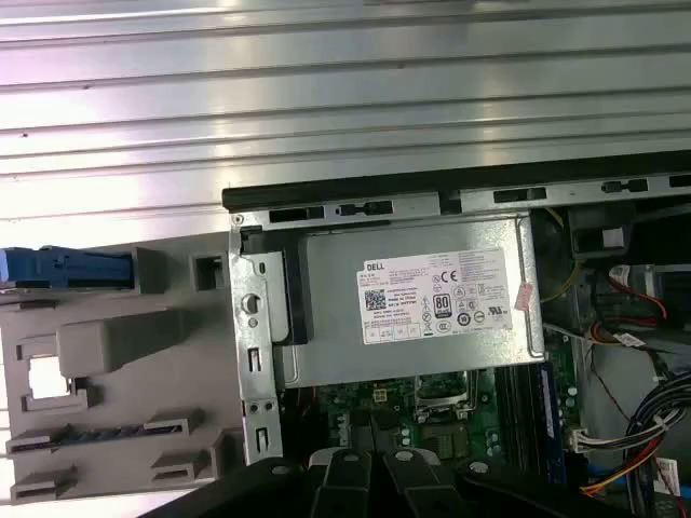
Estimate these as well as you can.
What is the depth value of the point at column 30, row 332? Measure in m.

0.362 m

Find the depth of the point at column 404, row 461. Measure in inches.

4.4 in

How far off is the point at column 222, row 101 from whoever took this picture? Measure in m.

0.385 m

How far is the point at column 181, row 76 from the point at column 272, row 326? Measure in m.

0.291 m

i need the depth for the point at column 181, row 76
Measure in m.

0.385 m

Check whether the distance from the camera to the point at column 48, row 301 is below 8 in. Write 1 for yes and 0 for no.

0

